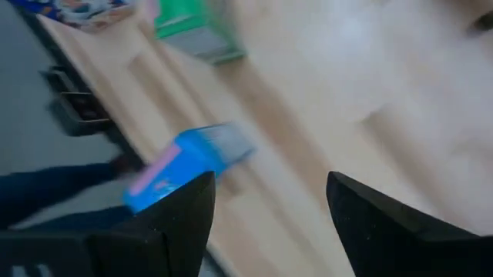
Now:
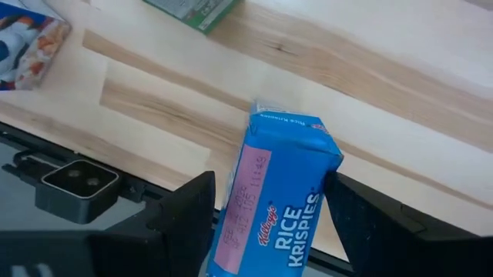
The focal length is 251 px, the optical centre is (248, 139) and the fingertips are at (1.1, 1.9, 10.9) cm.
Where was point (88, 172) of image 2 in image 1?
[90, 105]
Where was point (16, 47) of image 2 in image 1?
[95, 9]
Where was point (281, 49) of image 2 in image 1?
[253, 101]
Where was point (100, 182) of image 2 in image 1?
[96, 116]
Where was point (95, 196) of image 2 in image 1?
[87, 123]
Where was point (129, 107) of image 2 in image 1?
[142, 81]
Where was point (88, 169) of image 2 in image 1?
[91, 103]
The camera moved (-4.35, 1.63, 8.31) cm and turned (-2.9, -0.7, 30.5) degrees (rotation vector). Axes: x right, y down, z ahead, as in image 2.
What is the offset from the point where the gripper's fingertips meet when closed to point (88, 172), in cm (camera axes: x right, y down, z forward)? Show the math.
In image 1: (90, 105)
Lens distortion: small
With the camera's turn undone = (90, 105) rotated by (2.9, 0.7, -30.5) degrees = (95, 177)
Parallax in x = 95 - 88 = 7 px, too small to triangulate
Depth ~ 21.4 cm
Right of the camera ~ -13.8 cm
Down from the camera ~ 2.8 cm
From the fingertips = (right, down, depth) - fingertips = (-13.8, 2.8, 21.4) - (1.1, 1.9, 10.9) = (-14.9, 0.9, 10.5) cm
Between the fingers? no
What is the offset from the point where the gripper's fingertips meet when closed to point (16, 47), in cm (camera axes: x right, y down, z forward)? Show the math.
In image 1: (95, 9)
Lens distortion: small
With the camera's turn undone = (95, 9) rotated by (2.9, 0.7, -30.5) degrees = (48, 91)
Parallax in y = 91 - 47 = 44 px
Pixels from centre = 91 - 139 = -48 px
Depth = (focal length * move down - pixels from centre * move ahead) / parallax = (251 * 1.63 - (-48) * 8.31) / 44 = (409.13 - (-398.88)) / 44 = 808.01 / 44 = 18.4 cm
Right of the camera ~ -17.2 cm
Down from the camera ~ -6.9 cm
From the fingertips = (right, down, depth) - fingertips = (-17.2, -6.9, 18.4) - (1.1, 1.9, 10.9) = (-18.3, -8.8, 7.5) cm
Between the fingers? no
